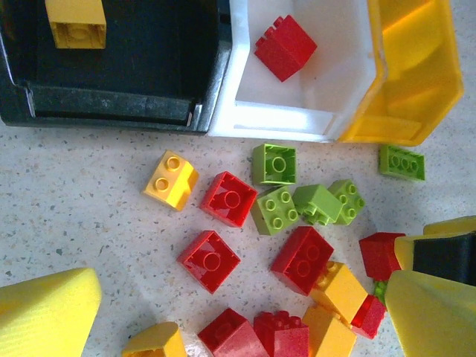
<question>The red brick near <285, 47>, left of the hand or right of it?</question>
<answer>Right, as far as I can tell.</answer>
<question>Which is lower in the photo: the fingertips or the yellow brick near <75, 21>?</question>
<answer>The fingertips are lower in the photo.</answer>
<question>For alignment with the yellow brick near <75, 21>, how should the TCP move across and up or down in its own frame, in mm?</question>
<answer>Go 103 mm left and 78 mm up.</answer>
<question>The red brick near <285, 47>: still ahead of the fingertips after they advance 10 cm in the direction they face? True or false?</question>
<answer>true</answer>
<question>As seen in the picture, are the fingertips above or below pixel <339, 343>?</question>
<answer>In the picture, the fingertips are above pixel <339, 343>.</answer>
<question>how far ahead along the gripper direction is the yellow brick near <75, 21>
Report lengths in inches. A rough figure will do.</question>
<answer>5 in.</answer>
